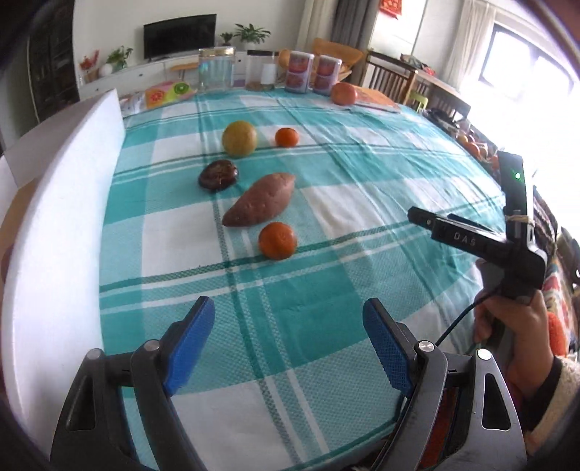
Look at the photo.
Input: How wide should I open the fingers to get around the larger orange fruit at x=276, y=239? Round it. Don't use digits.
Output: Three centimetres.
Input: For a 1.8 centimetres opening, is the sweet potato narrow enough?
Output: Nope.
Input: Can you tell me which is farther away, the larger orange fruit at x=276, y=239 or the yellow-green round fruit at x=240, y=136?
Output: The yellow-green round fruit.
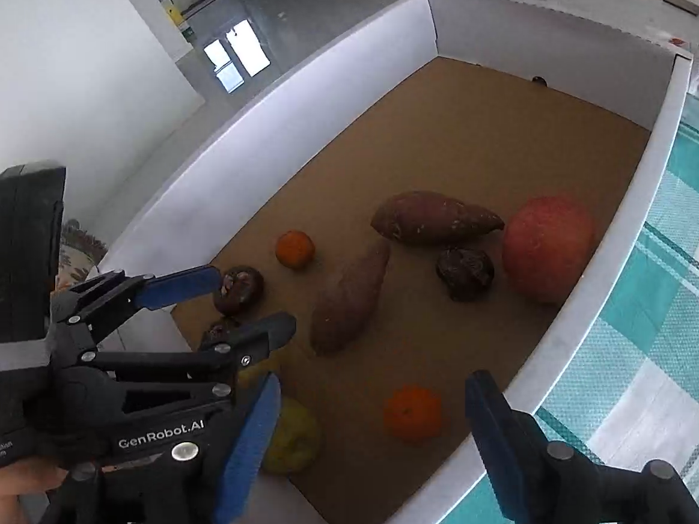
Input: How wide should I open the fingers to get around the small orange at x=412, y=413? Round it. Don't use digits.
Output: Three centimetres.
